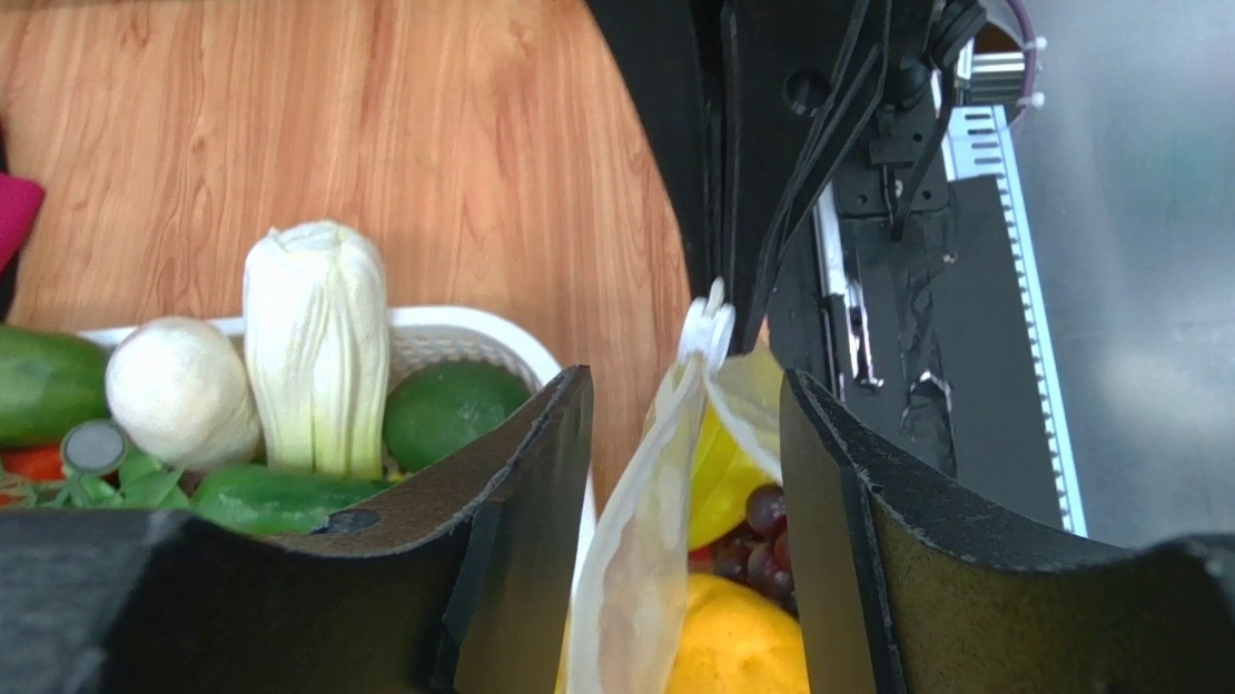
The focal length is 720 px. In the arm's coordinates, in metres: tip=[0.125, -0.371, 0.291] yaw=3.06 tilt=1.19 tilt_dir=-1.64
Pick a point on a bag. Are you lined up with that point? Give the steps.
Bag: pixel (628, 606)
Where the gripper would land if it went straight down: (690, 405)
Error right in the image ≈ -0.015 m
Error up in the image ≈ -0.044 m
Image right, in the arm's axes = (cos(yaw), sin(yaw)) = (cos(3.06), sin(3.06)) = (-0.997, 0.082)
Image up, in the arm's axes = (-sin(yaw), cos(yaw)) = (-0.082, -0.997)
Move = error right × image right + error up × image up = -0.015 × (-0.997, 0.082) + (-0.044) × (-0.082, -0.997) = (0.019, 0.043) m
New position = tip + move = (0.125, -0.371) + (0.019, 0.043) = (0.144, -0.328) m
Length of the move = √(0.019² + 0.043²) = 0.047 m
Lined up (within 0.02 m)? 0.047 ≥ 0.02, so no
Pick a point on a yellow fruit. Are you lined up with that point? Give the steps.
Yellow fruit: pixel (741, 640)
Where the gripper would land if it went straight down: (690, 405)
Error right in the image ≈ 0.013 m
Error up in the image ≈ -0.062 m
Image right, in the arm's axes = (cos(yaw), sin(yaw)) = (cos(3.06), sin(3.06)) = (-0.997, 0.082)
Image up, in the arm's axes = (-sin(yaw), cos(yaw)) = (-0.082, -0.997)
Move = error right × image right + error up × image up = 0.013 × (-0.997, 0.082) + (-0.062) × (-0.082, -0.997) = (-0.008, 0.063) m
New position = tip + move = (0.125, -0.371) + (-0.008, 0.063) = (0.117, -0.308) m
Length of the move = √((-0.008)² + 0.063²) = 0.064 m
Lined up (within 0.02 m)? 0.064 ≥ 0.02, so no
